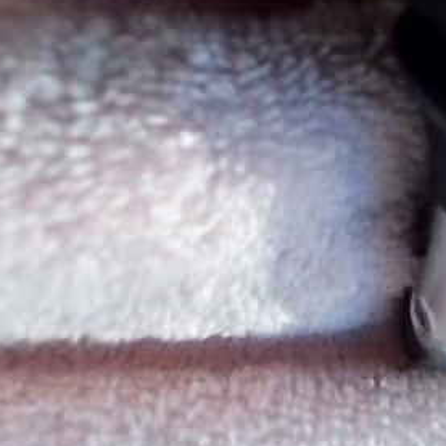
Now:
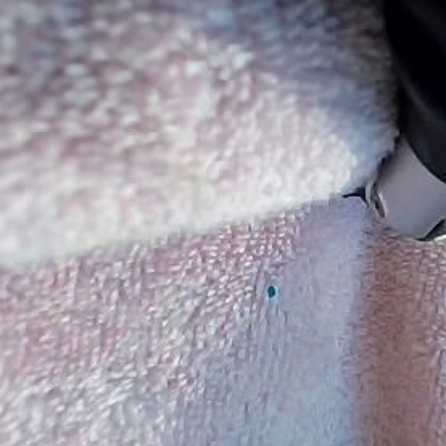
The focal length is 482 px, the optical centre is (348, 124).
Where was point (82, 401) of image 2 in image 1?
out of view
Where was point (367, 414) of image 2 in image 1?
out of view
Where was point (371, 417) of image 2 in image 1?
out of view
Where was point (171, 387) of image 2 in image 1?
out of view
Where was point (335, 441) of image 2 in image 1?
out of view
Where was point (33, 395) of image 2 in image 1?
out of view
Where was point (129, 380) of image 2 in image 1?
out of view
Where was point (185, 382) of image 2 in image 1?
out of view
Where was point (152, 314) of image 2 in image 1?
out of view
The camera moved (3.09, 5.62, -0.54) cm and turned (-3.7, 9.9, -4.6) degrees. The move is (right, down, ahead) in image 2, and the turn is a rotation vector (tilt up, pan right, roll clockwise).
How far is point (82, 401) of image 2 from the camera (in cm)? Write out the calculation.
Same point in image 1: out of view, so can't triangulate
Depth ≈ 8.5 cm
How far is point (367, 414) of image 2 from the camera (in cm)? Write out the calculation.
Same point in image 1: out of view, so can't triangulate
Depth ≈ 10.1 cm
